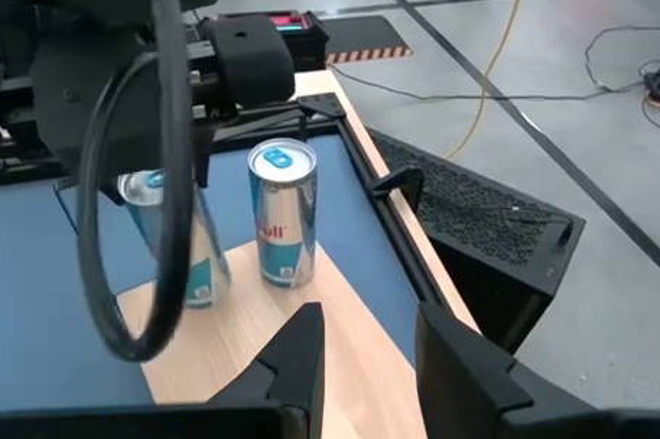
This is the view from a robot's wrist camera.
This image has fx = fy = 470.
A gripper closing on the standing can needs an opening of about 4.8 cm.
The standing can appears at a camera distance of 36.2 cm.
